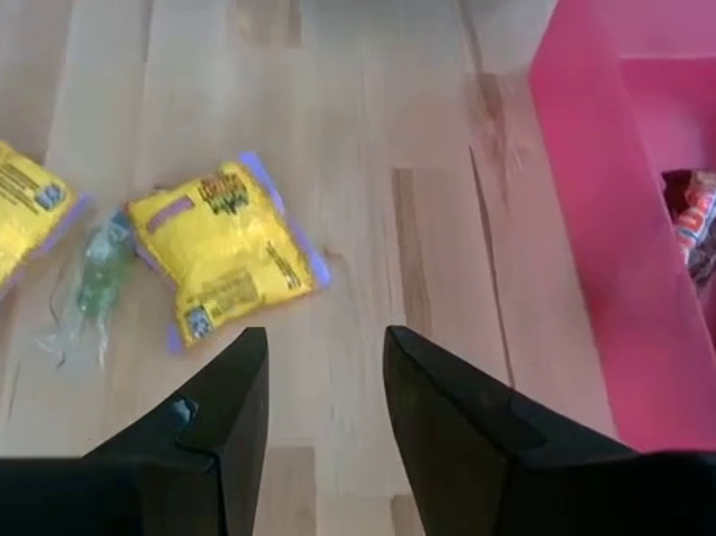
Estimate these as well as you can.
[request] Is moving up or moving down in the wrist cam view what aims the gripper at the pink plastic bin near 655,52? Return JSON.
[reply] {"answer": "up"}
[request] For alignment with the pink plastic bin near 655,52, is a rightward move of the end effector required? Return JSON.
[reply] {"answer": true}
[request] Work out how far the pink plastic bin near 655,52 is from the camera's viewpoint. [centimetres] Return JSON.
[reply] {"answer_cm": 29.4}
